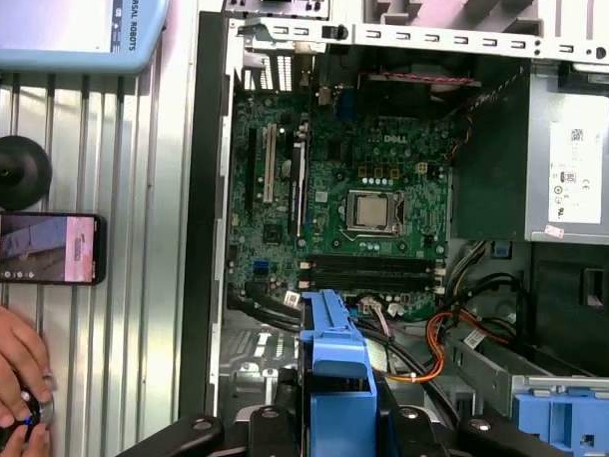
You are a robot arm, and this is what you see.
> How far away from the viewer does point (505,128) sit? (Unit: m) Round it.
0.34 m
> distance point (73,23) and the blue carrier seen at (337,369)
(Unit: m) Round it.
0.47 m
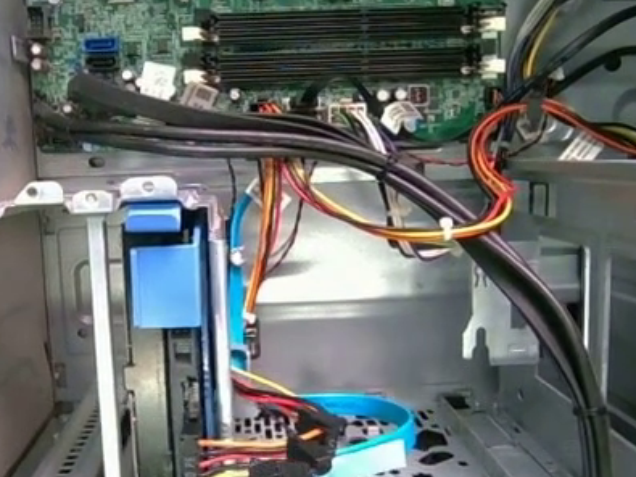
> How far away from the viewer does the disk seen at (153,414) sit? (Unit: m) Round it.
0.21 m
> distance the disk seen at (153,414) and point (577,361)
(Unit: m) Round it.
0.15 m
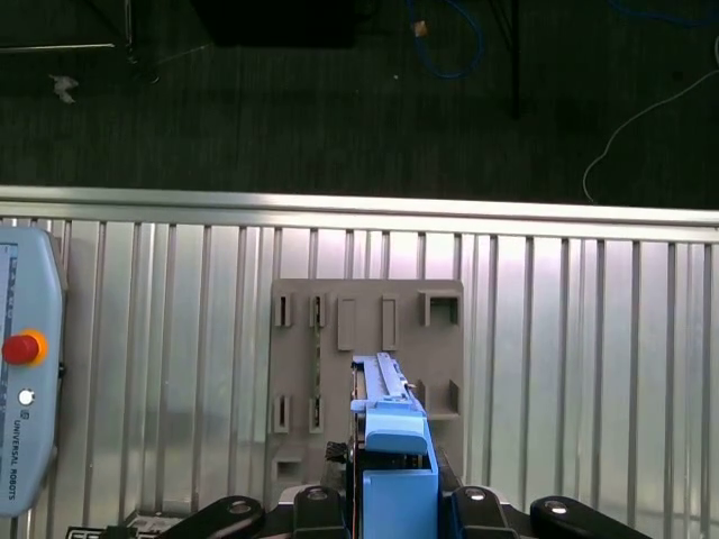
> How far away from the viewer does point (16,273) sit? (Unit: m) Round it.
0.45 m
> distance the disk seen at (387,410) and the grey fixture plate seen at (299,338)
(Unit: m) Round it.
0.35 m
